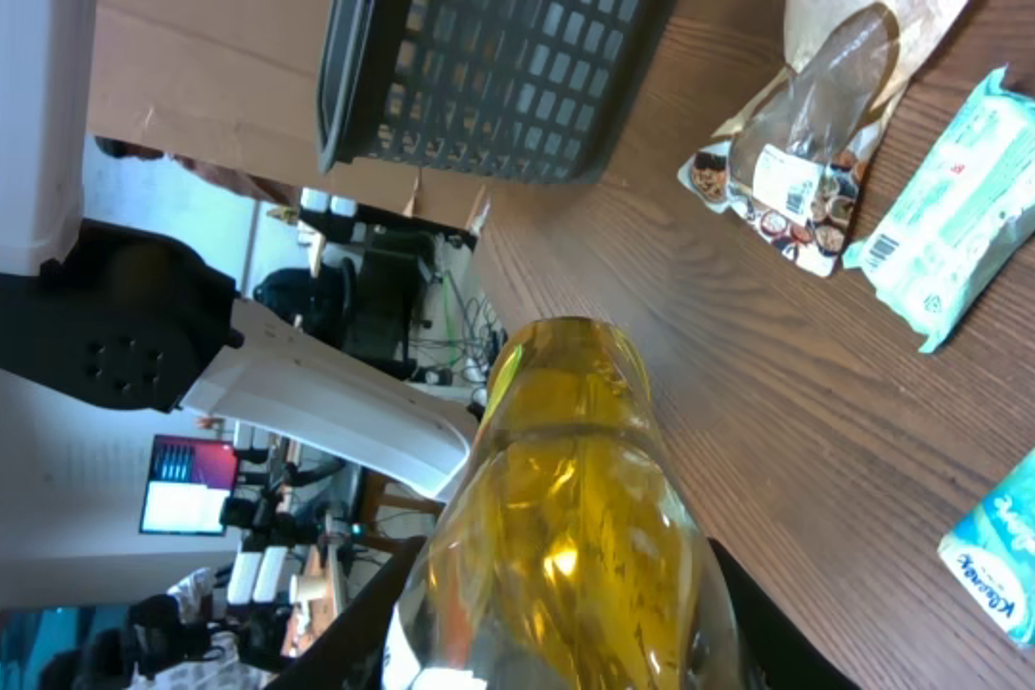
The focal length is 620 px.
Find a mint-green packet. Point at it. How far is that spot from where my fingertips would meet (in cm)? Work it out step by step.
Where the fingertips would meet: pixel (579, 569), depth ≈ 9.5 cm
Mint-green packet: pixel (1018, 156), depth ≈ 28.8 cm
Ahead = object depth − fingertip depth = 28.8 − 9.5 = 19.3 cm
Right of the fingertips ≈ 20.5 cm
Down from the fingertips ≈ -12.2 cm
Total distance = √(ahead² + right² + down²) = √(19.3² + 20.5² + (-12.2)²) = 30.7 cm
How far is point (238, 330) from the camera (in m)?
0.356
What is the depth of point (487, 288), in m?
0.931
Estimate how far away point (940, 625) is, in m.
0.316
